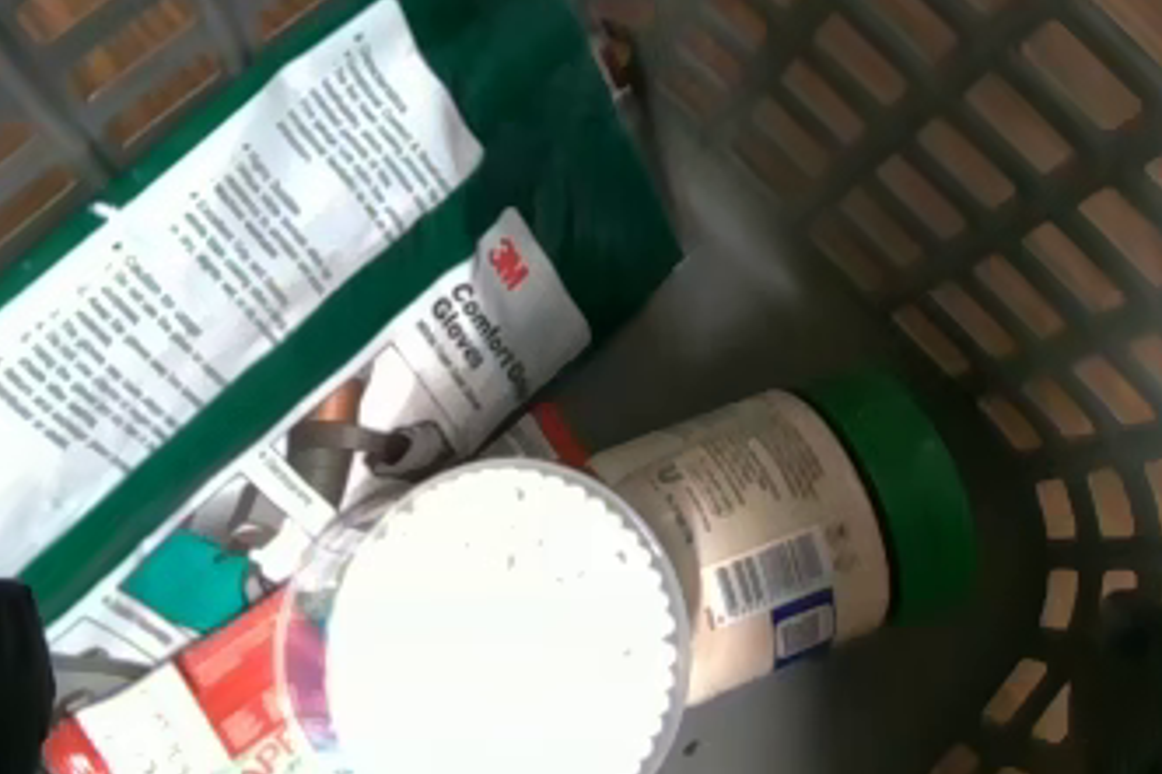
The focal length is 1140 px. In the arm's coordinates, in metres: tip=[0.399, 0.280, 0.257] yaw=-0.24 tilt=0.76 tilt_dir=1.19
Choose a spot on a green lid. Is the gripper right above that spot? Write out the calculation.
Green lid: pixel (887, 436)
Spot straight below the gripper: (446, 618)
Offset right in the picture ~ 0.111 m
Offset up in the picture ~ 0.044 m
Picture right, in the arm's axes = (cos(yaw), sin(yaw)) = (cos(-0.24), sin(-0.24)) = (0.971, -0.238)
Picture up, in the arm's axes = (-sin(yaw), cos(yaw)) = (0.238, 0.971)
Move = offset right * picture right + offset up * picture up = 0.111 * (0.971, -0.238) + 0.044 * (0.238, 0.971) = (0.118, 0.016) m
New position = tip + move = (0.399, 0.280) + (0.118, 0.016) = (0.517, 0.296) m
Length of the move = sqrt(0.118**2 + 0.016**2) = 0.119 m
Lined up (within 0.02 m)? 0.119 >= 0.02, so no
